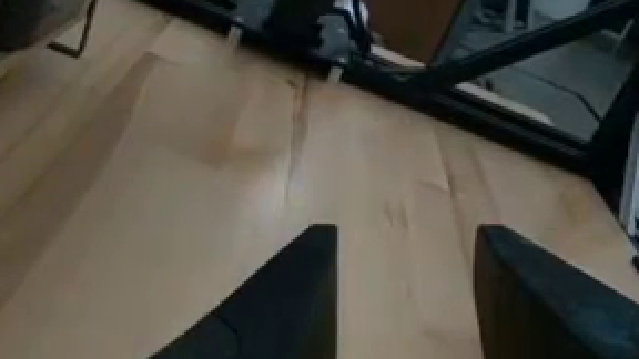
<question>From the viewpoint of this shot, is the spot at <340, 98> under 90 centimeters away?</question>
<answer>Yes</answer>
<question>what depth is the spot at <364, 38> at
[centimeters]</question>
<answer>77 centimeters from the camera.</answer>
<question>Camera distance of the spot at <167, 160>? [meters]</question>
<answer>Depth: 0.47 meters.</answer>
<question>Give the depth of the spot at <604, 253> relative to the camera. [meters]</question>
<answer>The camera is 0.62 meters from the spot at <604, 253>.</answer>
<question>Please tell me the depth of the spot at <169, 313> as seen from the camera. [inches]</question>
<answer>Roughly 14 inches from the viewpoint.</answer>
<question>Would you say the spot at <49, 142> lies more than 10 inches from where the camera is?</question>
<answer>Yes</answer>
